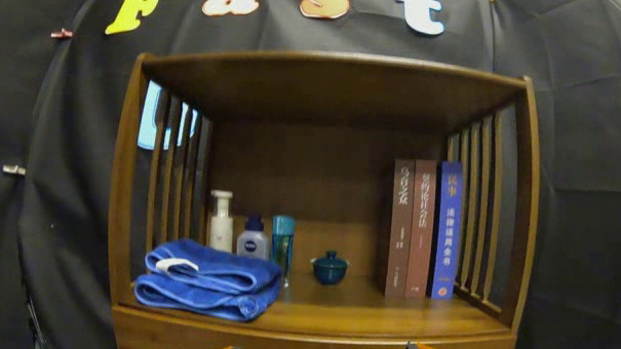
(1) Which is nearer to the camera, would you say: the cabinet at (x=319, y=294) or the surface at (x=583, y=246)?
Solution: The cabinet at (x=319, y=294)
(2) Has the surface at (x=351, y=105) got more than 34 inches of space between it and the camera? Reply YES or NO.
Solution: NO
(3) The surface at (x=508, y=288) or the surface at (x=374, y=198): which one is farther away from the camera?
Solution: The surface at (x=374, y=198)
